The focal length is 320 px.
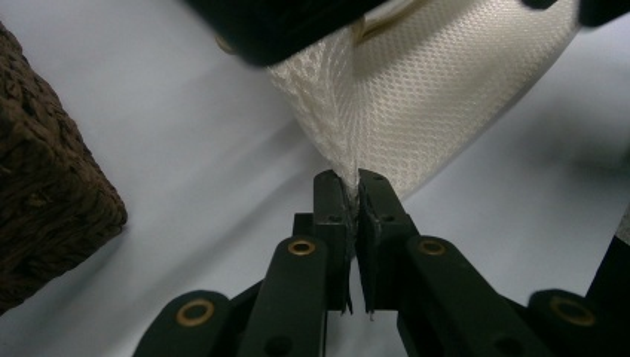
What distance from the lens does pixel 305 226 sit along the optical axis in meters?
0.081

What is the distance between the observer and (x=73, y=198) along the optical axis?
8.0cm

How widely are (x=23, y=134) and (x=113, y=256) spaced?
5.0cm

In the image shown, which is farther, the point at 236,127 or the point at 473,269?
the point at 236,127

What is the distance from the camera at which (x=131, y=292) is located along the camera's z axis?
9.6 centimetres

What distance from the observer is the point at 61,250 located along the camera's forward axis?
88mm

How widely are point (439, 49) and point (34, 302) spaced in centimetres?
18.3

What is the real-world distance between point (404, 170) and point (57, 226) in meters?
0.103

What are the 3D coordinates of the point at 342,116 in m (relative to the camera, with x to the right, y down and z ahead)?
(0.009, -0.020, 0.102)

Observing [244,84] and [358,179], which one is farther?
[244,84]

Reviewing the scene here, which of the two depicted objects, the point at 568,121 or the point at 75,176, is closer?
the point at 75,176

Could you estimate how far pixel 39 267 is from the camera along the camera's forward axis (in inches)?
3.38

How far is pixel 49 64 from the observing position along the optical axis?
0.136 m

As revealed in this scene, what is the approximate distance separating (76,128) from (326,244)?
3.61 inches

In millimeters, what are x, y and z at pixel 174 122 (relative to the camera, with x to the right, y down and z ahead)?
(-56, -22, 127)

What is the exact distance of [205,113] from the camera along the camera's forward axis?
0.131 meters

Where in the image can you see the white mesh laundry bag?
(415, 95)

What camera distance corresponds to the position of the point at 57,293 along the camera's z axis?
9.4 cm
